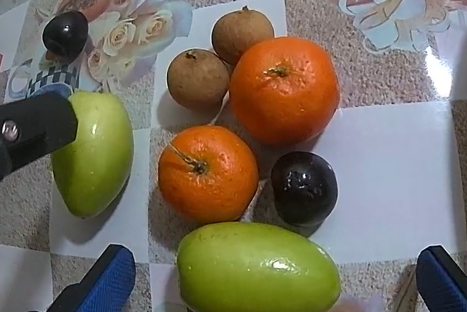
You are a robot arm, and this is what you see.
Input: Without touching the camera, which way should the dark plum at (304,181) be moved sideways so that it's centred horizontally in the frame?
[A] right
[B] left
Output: [B]
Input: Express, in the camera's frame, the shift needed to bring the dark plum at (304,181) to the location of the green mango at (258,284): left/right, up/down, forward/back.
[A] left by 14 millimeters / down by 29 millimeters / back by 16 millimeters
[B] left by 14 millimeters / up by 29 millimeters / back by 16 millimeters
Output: [A]
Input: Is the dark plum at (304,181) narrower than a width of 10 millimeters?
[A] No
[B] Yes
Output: [A]
